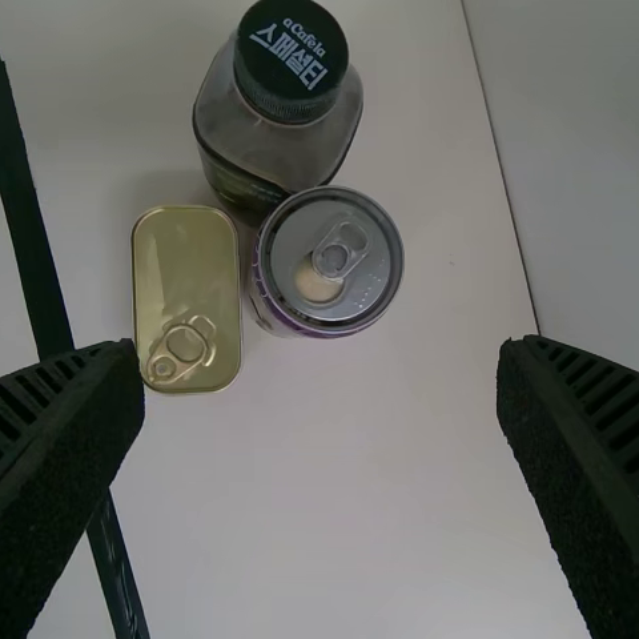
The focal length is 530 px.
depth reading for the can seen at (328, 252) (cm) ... 19.3
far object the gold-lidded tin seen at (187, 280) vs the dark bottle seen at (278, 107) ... gold-lidded tin
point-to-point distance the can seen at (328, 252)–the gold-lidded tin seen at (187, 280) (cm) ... 11.9
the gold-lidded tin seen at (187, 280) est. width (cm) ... 5.5
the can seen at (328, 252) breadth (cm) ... 5.6
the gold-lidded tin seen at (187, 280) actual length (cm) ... 9.9
